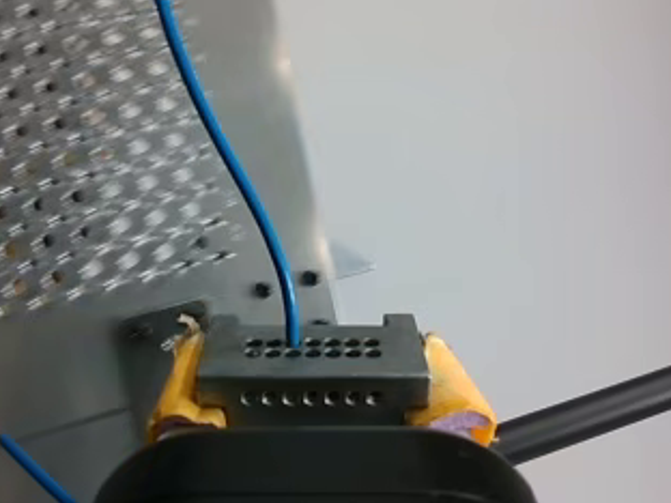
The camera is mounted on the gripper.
Q1. Does the dark rod near [629, 400] lie farther from the camera than the point at [149, 26]? Write 1 for yes and 0 for no.
A1. 1

Q2. Does the point at [547, 364] lie farther from the camera than the point at [291, 231]? Write 1 for yes and 0 for no.
A2. 1

Q3. Does the point at [553, 185] lie farther from the camera than the point at [147, 24]? Write 1 for yes and 0 for no.
A3. 1

